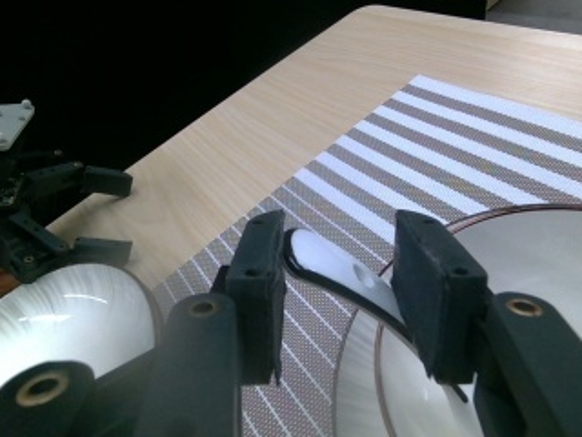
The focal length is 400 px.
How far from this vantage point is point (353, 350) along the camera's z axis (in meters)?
0.18

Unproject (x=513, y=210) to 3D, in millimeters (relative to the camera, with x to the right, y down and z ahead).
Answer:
(84, -3, 145)

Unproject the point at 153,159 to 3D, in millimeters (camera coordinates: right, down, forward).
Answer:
(-141, -61, 413)

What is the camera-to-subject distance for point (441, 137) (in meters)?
0.29

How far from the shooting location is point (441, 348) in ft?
0.26

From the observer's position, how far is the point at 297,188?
307 mm

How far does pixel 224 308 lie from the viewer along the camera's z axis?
2.76 inches

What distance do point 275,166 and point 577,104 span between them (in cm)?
22.5

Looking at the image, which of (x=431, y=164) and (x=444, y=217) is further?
(x=431, y=164)

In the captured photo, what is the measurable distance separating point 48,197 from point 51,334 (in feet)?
0.39

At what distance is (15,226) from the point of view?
0.28m

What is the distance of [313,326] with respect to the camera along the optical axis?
22.6 cm

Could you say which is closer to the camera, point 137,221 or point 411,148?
point 411,148

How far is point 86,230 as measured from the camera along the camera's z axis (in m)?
0.37

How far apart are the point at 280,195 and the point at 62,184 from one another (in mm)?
191

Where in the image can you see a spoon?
(331,264)

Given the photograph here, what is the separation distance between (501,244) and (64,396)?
0.14m
